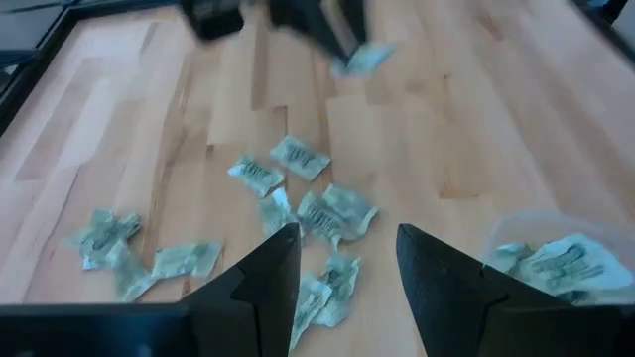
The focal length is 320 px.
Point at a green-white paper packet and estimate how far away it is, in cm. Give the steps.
Pixel: (261, 178)
Endpoints: (247, 186), (262, 166)
Size in the image = √((262 − 247)² + (186 − 166)²) = 25 px
True size ≈ 2.4 cm
Distance from the camera = focal length × true size / size in the image = 320 × 2.4 / 25 = 30.7 cm
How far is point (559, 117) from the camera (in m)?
0.306
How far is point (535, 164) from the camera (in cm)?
28.2
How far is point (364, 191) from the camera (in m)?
0.287
